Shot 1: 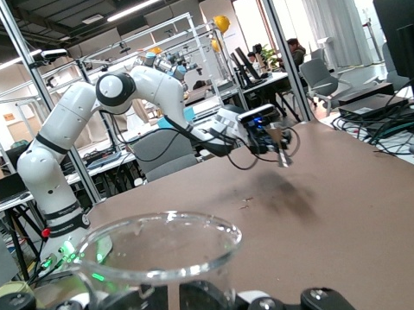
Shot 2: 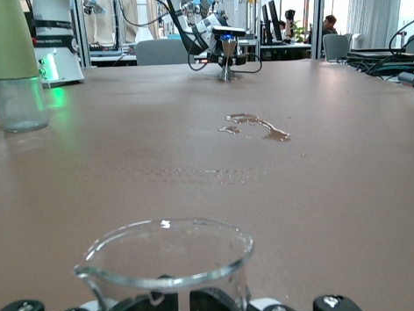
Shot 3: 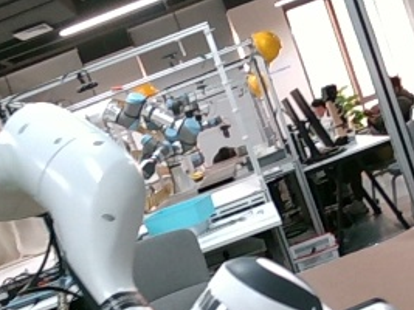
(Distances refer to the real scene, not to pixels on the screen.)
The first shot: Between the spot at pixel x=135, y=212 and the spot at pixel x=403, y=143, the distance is 99.1 centimetres.
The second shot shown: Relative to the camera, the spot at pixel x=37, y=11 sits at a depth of 99.5 centimetres.
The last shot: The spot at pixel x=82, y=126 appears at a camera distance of 68.2 centimetres.
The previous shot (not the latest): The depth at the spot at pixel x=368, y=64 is 123.8 centimetres.
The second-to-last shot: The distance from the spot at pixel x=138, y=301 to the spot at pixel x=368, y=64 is 134.8 centimetres.
